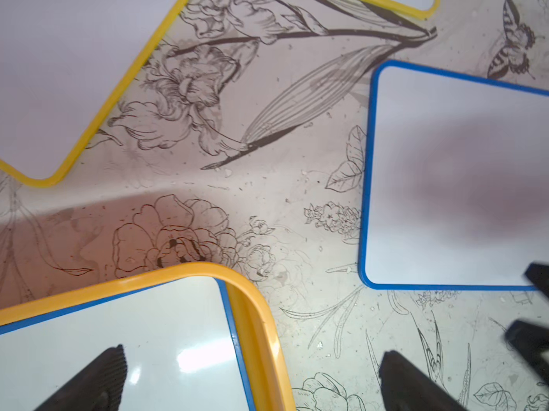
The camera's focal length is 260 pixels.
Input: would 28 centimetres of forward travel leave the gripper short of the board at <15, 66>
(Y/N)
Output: N.
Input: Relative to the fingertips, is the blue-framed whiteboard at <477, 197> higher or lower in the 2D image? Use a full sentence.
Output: In the 2D image, the blue-framed whiteboard at <477, 197> appears higher than the fingertips.
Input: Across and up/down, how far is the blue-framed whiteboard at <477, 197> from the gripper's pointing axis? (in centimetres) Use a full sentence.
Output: The sideways and vertical offset from the gripper's axis to the blue-framed whiteboard at <477, 197> is 24.6 centimetres right and 2.4 centimetres down.
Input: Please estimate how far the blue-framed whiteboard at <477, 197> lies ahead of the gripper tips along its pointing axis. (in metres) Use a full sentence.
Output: The fingertips would draw even with the blue-framed whiteboard at <477, 197> after a forward move of 0.203 metres.
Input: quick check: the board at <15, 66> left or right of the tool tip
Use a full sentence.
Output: To bring the tool in line with the board at <15, 66>, nudge it left.
